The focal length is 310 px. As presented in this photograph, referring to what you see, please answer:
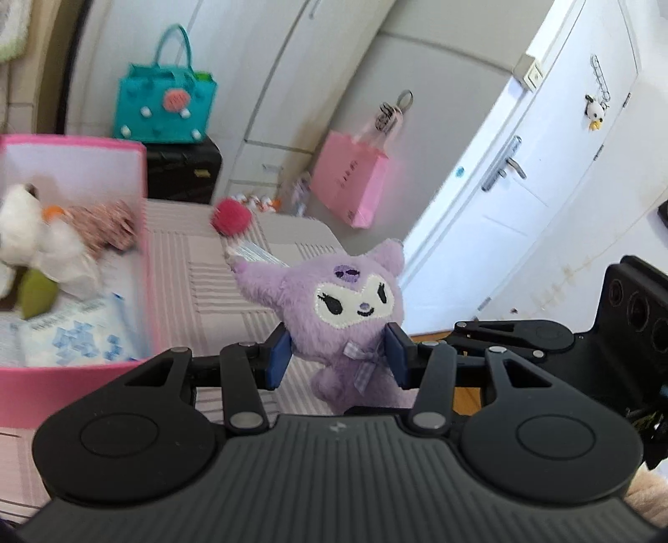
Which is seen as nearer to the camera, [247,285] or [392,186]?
[247,285]

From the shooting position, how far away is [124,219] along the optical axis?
0.932ft

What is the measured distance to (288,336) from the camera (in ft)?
0.458

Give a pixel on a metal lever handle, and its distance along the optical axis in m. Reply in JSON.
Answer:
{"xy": [500, 165], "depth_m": 0.867}

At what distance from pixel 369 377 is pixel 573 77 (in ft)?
4.053

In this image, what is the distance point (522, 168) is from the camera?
942 millimetres

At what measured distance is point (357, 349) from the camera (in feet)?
0.465

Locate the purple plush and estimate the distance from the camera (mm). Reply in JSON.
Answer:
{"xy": [347, 309], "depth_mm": 154}

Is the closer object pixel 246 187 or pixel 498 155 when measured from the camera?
pixel 498 155

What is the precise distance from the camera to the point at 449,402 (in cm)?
6.5

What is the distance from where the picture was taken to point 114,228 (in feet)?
0.894

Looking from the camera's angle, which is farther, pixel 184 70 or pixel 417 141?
pixel 417 141

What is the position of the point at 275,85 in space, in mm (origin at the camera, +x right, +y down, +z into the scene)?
(-225, -640, 1016)

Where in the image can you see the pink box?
(143, 258)

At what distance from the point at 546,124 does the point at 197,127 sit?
45.59 inches

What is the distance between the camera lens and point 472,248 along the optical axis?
3.811ft

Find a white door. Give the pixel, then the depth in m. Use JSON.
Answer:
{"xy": [530, 201], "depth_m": 1.114}

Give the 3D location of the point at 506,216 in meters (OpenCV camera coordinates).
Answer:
(0.685, -0.164, 1.112)

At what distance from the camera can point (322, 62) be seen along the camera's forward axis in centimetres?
103.6

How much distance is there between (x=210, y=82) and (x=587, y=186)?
1.738 metres

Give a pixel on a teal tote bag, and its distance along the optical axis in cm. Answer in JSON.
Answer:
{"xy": [165, 109], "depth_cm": 71.0}

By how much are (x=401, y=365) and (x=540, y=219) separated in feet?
5.039

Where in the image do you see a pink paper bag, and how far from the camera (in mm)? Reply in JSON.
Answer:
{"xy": [349, 183], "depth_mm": 1058}
